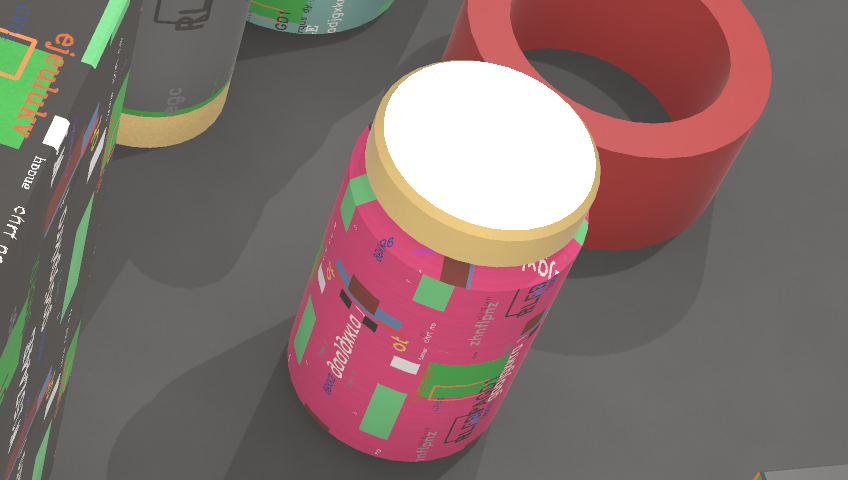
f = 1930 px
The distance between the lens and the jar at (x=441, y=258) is 494 mm.
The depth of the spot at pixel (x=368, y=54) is 666 mm.
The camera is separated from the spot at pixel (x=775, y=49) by 720 mm.
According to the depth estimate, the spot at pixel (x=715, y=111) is 621 mm from the camera.
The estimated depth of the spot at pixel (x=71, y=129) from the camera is 352 mm.
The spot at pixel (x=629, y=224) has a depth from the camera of 629 mm.
